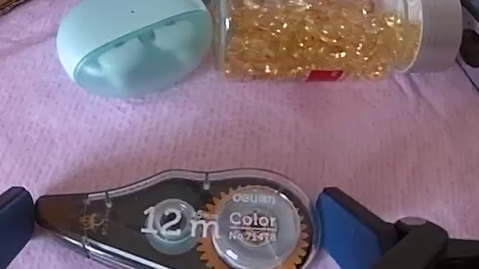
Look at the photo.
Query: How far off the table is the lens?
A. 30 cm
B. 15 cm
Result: B
